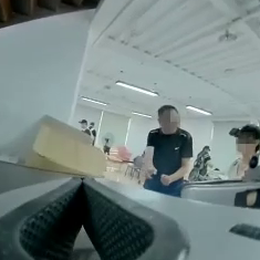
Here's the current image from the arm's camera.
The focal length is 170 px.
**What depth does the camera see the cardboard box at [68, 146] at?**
The cardboard box at [68, 146] sits about 109.6 cm away.

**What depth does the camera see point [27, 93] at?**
Point [27, 93] sits about 134.1 cm away.

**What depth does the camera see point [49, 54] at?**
Point [49, 54] sits about 141.5 cm away.

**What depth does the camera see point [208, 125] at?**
Point [208, 125] sits about 646.1 cm away.

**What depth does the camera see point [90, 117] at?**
Point [90, 117] sits about 548.1 cm away.

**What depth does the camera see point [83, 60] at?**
Point [83, 60] sits about 166.6 cm away.

